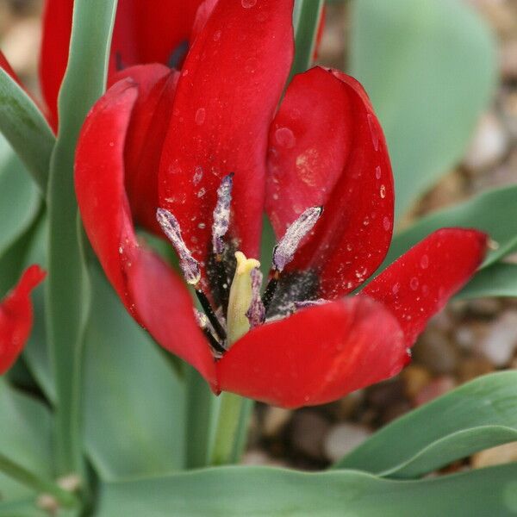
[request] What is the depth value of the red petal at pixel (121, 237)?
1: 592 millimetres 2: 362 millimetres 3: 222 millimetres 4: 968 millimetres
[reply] 3
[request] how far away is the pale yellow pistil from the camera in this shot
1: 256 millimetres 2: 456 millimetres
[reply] 1
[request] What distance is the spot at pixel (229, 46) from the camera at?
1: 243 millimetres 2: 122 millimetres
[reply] 1
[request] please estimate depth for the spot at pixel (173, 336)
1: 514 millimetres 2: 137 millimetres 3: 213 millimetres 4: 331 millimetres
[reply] 3
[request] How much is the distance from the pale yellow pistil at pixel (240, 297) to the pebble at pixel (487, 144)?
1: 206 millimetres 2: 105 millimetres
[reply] 1
